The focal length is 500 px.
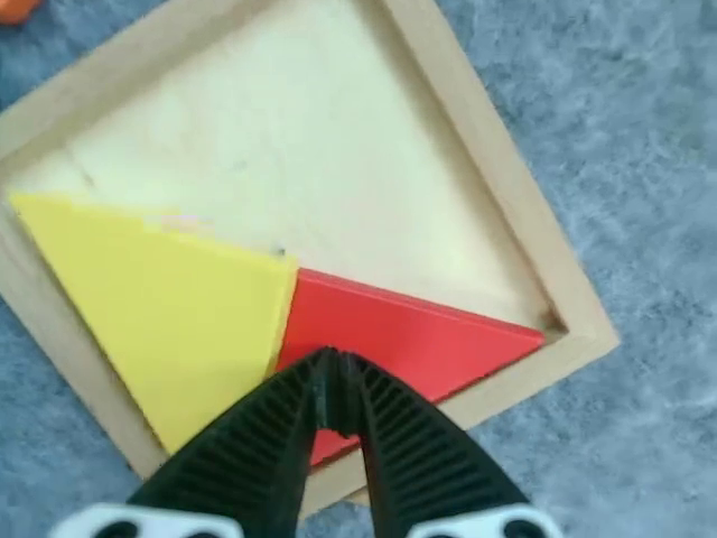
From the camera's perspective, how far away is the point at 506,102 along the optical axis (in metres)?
0.118

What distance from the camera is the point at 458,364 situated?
0.399 ft

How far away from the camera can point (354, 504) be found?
0.449 feet

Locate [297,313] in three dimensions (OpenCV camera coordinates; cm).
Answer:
(-1.8, 1.0, 11.9)

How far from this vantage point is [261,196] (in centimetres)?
12.0

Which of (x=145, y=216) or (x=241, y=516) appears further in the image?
(x=145, y=216)

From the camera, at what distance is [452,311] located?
0.122m

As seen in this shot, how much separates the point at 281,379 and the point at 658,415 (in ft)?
0.326

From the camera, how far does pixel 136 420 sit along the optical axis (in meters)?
0.124

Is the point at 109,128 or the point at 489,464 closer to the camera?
the point at 489,464

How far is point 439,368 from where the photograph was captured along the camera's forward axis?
0.122m

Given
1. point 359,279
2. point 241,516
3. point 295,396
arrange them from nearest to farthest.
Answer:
point 241,516 < point 295,396 < point 359,279

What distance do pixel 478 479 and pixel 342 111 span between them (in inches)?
3.22

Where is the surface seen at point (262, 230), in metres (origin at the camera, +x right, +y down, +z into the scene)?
(-0.026, -0.009, 0.121)

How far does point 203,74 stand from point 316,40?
27 millimetres

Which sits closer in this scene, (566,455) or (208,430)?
(208,430)

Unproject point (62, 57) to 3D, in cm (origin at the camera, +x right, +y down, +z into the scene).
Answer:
(-7.1, -4.8, 11.5)

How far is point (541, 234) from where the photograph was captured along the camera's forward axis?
11.7 centimetres

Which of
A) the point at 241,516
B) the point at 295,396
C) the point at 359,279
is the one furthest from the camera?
the point at 359,279

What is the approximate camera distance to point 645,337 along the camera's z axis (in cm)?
13.0

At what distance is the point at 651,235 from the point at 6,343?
16.4 cm

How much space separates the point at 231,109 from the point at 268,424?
0.070 metres
